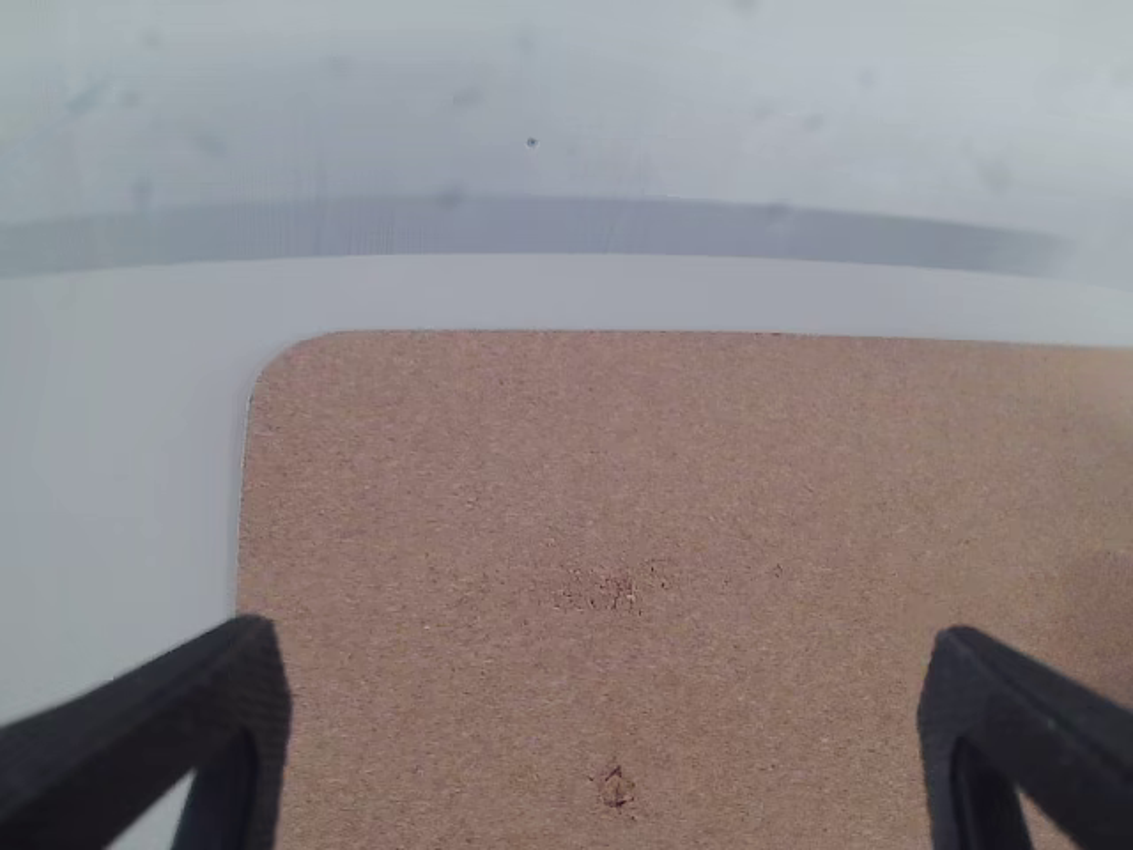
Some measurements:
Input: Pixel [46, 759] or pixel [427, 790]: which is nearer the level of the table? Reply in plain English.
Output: The one that's lower is pixel [427, 790].
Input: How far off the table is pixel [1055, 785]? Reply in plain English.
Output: Pixel [1055, 785] is 229 mm above the table.
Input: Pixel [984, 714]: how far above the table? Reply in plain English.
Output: Pixel [984, 714] is 219 mm above the table.
